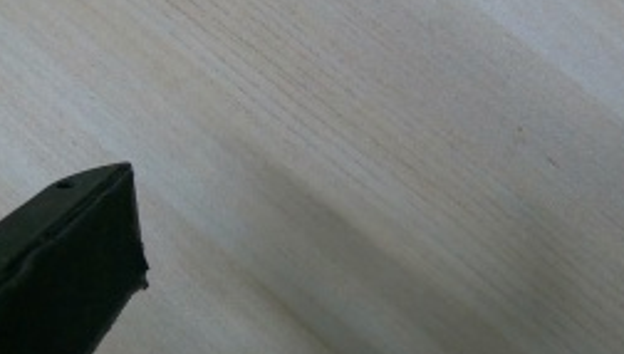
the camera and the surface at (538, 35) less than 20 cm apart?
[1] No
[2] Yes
[2]
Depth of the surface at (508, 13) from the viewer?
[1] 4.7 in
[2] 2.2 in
[1]
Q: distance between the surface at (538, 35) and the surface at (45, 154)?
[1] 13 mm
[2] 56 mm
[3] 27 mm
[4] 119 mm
[4]
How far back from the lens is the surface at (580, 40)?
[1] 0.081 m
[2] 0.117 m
[2]
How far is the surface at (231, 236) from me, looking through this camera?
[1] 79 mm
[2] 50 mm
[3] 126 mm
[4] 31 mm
[3]
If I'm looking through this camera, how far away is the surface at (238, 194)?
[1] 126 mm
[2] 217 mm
[1]
